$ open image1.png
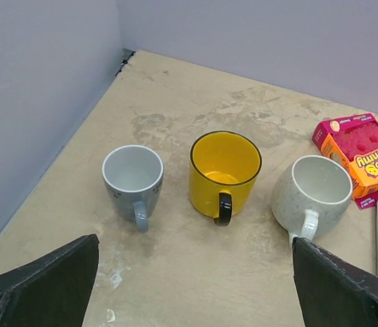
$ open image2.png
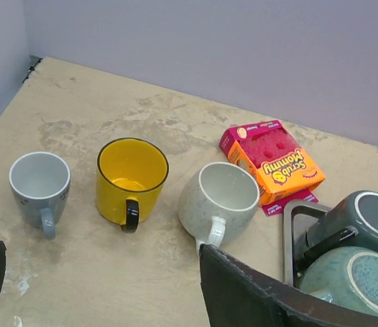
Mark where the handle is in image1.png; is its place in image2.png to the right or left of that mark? left
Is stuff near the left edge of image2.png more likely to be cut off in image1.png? no
